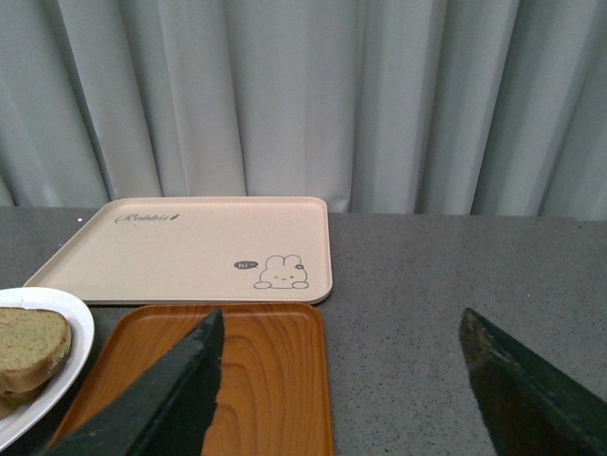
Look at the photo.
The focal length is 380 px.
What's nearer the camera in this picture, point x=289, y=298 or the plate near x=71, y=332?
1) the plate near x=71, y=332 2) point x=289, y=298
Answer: 1) the plate near x=71, y=332
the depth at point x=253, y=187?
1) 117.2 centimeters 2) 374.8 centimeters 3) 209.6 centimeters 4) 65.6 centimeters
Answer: 4) 65.6 centimeters
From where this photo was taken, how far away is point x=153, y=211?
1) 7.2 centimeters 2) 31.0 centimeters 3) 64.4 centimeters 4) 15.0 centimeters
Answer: 3) 64.4 centimeters
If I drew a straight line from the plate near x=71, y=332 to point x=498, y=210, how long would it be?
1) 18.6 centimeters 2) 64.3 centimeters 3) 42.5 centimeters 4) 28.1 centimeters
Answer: 2) 64.3 centimeters
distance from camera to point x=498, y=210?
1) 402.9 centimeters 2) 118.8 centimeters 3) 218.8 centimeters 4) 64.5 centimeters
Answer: 4) 64.5 centimeters
